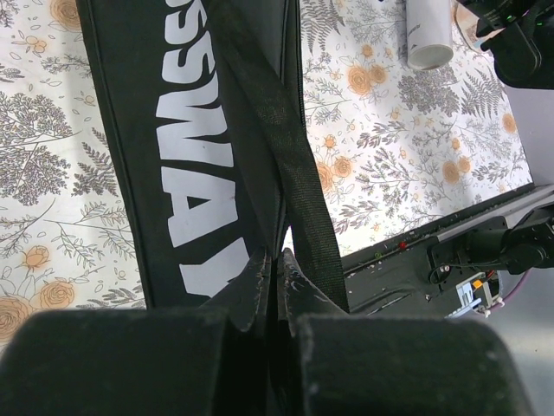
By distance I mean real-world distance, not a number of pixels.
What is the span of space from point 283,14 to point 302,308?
0.519 feet

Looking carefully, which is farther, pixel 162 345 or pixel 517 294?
pixel 517 294

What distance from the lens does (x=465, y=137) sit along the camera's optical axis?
58.8cm

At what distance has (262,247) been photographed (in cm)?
14.4

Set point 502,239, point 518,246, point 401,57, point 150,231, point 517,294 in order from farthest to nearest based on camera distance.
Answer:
point 517,294
point 401,57
point 502,239
point 518,246
point 150,231

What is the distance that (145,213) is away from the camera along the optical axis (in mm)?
293

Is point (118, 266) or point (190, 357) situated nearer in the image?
point (190, 357)

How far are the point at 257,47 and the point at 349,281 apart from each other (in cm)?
33.7

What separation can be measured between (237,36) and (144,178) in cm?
16.2

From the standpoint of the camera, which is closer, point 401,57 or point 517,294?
point 401,57

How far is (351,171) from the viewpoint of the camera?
0.47 metres

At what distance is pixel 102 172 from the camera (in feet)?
1.10

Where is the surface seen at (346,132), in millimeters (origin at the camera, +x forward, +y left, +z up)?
(475, -96, 111)

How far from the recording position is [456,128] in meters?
0.58

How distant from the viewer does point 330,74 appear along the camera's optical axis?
0.47 metres

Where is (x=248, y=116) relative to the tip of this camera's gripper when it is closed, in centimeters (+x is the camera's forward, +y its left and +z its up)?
(2.2, 1.3, 6.7)

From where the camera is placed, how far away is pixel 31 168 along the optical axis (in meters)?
0.31

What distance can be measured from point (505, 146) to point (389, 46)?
12.08 inches

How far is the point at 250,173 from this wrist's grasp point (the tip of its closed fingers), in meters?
0.04

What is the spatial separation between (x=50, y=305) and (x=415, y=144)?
0.52 metres

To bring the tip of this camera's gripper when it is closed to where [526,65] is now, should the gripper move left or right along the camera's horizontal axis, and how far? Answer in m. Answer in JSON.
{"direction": "right", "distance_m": 0.247}

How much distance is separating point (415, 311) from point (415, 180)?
196 mm

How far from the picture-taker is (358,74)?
49.9 centimetres

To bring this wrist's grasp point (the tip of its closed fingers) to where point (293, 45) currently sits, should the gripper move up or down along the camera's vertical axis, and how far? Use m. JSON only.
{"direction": "up", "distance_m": 0.106}

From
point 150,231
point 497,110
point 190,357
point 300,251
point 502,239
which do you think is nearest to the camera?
point 190,357

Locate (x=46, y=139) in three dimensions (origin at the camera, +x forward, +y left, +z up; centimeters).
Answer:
(31.7, 22.0, 6.8)

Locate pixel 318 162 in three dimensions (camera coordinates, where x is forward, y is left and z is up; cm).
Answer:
(44.7, -5.3, 6.4)
